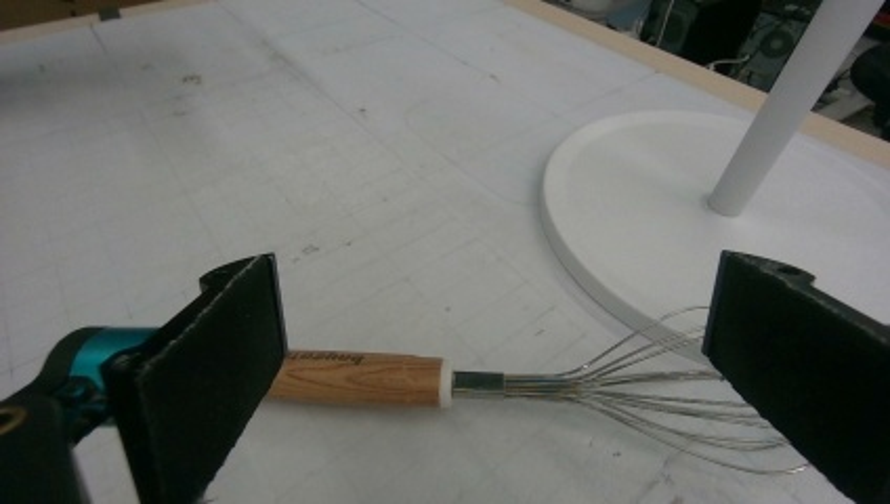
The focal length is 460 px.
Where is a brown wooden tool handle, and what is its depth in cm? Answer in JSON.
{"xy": [322, 376], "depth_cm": 17.3}
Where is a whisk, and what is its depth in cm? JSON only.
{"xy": [702, 423], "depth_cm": 17.6}
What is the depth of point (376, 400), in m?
0.17
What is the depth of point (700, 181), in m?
0.26
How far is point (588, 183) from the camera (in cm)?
26.1
